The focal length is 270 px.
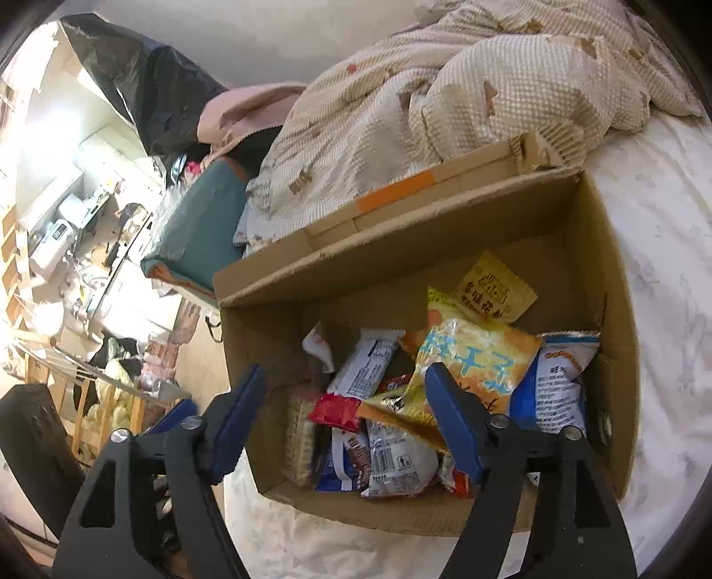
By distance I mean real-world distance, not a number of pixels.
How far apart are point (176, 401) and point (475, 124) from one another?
171.6 cm

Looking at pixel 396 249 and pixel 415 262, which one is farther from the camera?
pixel 415 262

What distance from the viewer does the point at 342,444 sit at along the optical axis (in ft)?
0.63

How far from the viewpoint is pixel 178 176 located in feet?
2.63

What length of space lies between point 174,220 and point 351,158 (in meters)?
0.40

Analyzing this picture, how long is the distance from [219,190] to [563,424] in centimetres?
79.6

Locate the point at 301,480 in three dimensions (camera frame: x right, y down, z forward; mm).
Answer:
(-40, 169, 209)

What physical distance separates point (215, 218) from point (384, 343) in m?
0.56

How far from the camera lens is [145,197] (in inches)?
89.05

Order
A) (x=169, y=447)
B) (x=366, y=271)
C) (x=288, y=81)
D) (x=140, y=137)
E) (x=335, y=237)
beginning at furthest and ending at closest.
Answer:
(x=288, y=81)
(x=140, y=137)
(x=335, y=237)
(x=366, y=271)
(x=169, y=447)

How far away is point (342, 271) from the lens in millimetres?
193

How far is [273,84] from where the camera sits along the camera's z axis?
747mm

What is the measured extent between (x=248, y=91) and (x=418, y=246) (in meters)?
0.94

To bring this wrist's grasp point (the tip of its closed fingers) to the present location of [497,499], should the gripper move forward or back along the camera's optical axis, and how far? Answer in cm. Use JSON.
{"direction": "back", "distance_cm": 8.6}

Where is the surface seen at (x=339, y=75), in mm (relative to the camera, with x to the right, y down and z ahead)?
(-11, -449, 425)

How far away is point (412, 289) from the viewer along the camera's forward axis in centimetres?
23.3

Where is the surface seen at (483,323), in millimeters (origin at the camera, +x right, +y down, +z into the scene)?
(76, 15, 137)

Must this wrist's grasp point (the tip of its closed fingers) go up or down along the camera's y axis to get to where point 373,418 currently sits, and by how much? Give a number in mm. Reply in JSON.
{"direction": "down", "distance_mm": 35}

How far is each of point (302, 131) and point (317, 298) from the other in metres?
0.46

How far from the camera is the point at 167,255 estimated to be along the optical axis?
17.92 inches

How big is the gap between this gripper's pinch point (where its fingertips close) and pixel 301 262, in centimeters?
7.5

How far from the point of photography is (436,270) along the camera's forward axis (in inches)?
8.71

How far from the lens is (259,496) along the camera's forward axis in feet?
0.92

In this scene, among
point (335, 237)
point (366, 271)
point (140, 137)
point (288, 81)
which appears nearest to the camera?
point (366, 271)

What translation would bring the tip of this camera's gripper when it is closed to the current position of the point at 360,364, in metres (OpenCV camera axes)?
(0.011, 0.017, 0.084)

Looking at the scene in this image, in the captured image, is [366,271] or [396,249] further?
[366,271]

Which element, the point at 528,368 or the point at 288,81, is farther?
the point at 288,81
